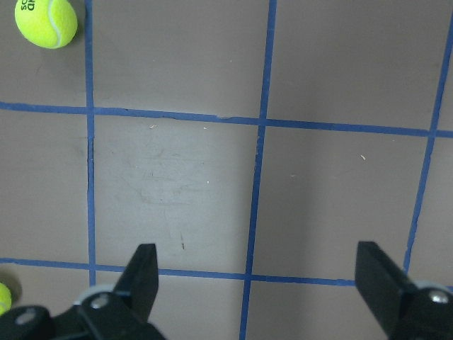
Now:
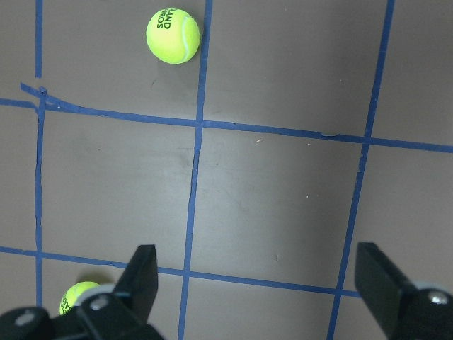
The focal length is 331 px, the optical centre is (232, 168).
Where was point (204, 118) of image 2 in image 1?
[95, 105]
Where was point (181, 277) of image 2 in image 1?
[87, 271]
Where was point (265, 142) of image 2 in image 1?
[160, 127]
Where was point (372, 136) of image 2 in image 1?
[268, 117]
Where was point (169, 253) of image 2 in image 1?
[72, 248]
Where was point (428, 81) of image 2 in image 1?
[318, 59]
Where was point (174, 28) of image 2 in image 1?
[39, 10]
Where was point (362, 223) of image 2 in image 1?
[265, 206]
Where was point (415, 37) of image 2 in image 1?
[302, 14]
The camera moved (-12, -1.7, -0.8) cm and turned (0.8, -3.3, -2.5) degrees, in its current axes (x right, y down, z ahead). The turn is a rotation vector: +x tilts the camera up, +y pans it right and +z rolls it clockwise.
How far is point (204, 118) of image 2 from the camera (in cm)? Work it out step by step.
Same point in image 1: (95, 105)
Lens distortion: small
Corrected for the turn = (95, 105) rotated by (-0.8, 3.3, 2.5) degrees = (120, 106)
Parallax in x = 120 - 204 = -84 px
Pixels from centre = 120 - 232 = -112 px
Depth = (focal length × move right - pixels from centre × move ahead) / parallax = (331 × (-12) - (-112) × (-0.8)) / (-84) = (-3972 - 89.6) / (-84) = -4061.6 / (-84) = 48.4 cm
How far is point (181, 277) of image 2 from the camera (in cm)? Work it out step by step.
Same point in image 1: (87, 271)
Lens distortion: small
Corrected for the turn = (87, 271) rotated by (-0.8, 3.3, 2.5) degrees = (104, 268)
Parallax in x = 104 - 181 = -77 px
Pixels from centre = 104 - 232 = -128 px
Depth = (focal length × move right - pixels from centre × move ahead) / parallax = (331 × (-12) - (-128) × (-0.8)) / (-77) = (-3972 - 102.4) / (-77) = -4074.4 / (-77) = 52.9 cm
